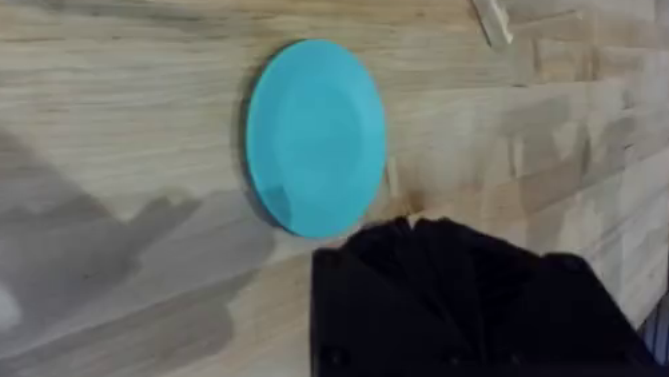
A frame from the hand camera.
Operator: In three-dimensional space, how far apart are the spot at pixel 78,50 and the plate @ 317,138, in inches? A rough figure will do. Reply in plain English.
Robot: A straight line from the spot at pixel 78,50 to the plate @ 317,138 would be 5 inches long.
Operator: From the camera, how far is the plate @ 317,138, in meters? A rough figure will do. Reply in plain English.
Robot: The distance between the lens and the plate @ 317,138 is 0.29 meters.
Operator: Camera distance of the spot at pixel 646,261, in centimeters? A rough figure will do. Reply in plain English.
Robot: The range from the camera to the spot at pixel 646,261 is 94 centimeters.
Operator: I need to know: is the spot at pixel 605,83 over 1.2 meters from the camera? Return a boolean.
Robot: false
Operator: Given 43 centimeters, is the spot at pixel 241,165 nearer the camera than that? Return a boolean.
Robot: true
